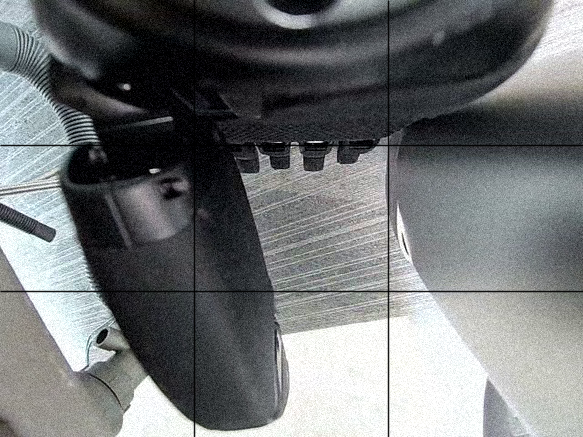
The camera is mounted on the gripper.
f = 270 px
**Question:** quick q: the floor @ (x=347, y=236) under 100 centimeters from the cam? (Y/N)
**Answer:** Y

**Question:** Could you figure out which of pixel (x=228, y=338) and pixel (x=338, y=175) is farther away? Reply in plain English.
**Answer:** Between pixel (x=228, y=338) and pixel (x=338, y=175), the more distant from the lens is pixel (x=338, y=175).

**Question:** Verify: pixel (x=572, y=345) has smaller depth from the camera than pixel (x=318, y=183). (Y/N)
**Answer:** Y

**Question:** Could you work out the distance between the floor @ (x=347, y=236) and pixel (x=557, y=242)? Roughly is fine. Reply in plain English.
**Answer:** The segment joining the floor @ (x=347, y=236) and pixel (x=557, y=242) has a length of 57 centimeters.

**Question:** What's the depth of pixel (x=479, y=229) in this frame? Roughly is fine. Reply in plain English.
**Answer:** From where the picture was taken, pixel (x=479, y=229) is about 11 centimeters away.

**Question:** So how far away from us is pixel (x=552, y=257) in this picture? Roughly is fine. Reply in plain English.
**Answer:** The depth at pixel (x=552, y=257) is 11 centimeters.

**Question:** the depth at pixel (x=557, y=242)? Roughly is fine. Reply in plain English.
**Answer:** The depth of pixel (x=557, y=242) is 11 centimeters.

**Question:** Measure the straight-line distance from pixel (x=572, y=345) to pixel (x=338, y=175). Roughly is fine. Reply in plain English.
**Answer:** From pixel (x=572, y=345) to pixel (x=338, y=175) it is 56 centimeters.

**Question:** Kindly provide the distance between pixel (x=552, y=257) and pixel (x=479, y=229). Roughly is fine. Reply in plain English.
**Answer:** Pixel (x=479, y=229) lies at a distance from pixel (x=552, y=257) of about 3 centimeters.

